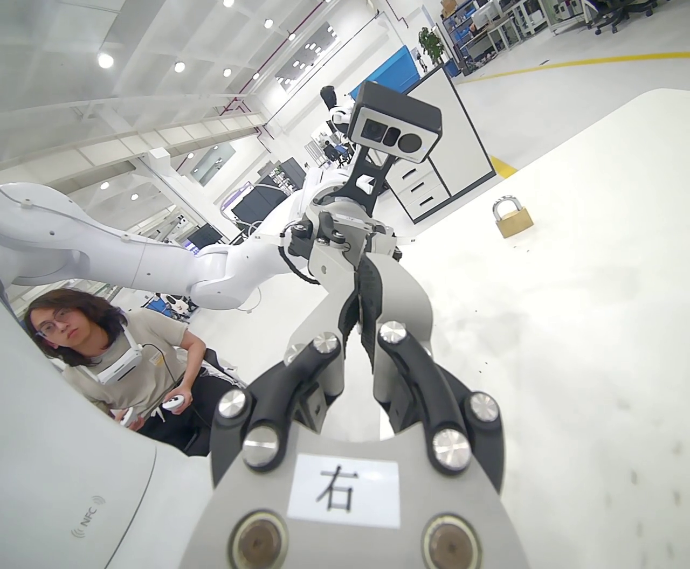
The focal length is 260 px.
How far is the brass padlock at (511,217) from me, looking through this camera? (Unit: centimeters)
Roughly 37.3 cm

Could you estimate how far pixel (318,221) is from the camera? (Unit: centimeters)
Roughly 19.2 cm

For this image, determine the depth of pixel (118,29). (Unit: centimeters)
Roughly 266.6 cm

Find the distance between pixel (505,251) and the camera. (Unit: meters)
Roughly 0.374 m

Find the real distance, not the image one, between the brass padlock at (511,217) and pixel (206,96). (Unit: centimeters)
Roughly 644.0 cm

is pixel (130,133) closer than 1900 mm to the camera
No

